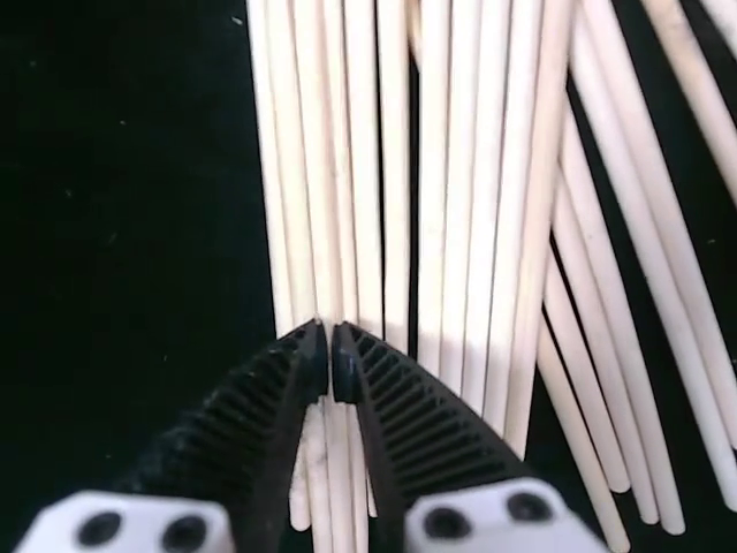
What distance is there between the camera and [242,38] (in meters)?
0.11

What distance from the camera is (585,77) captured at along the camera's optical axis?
0.374 feet

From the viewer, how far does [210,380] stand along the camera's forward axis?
0.14 metres

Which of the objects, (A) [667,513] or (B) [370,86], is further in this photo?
(A) [667,513]

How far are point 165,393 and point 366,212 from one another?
72 millimetres

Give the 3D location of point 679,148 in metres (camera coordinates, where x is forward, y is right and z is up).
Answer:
(0.118, 0.072, 0.027)

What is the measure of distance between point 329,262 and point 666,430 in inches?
3.90

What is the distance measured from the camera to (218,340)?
13.3 cm

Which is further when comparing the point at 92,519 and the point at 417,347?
the point at 417,347

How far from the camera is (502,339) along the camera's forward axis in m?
0.13

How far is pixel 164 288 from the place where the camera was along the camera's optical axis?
0.426ft

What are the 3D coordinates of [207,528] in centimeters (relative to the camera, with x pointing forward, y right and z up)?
(7.3, -2.1, -3.6)

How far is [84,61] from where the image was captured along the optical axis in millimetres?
116

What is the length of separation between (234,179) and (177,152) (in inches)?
0.55

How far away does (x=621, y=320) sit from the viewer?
5.05 inches

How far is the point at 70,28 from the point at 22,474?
11.9 cm

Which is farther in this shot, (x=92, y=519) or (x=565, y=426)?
(x=565, y=426)
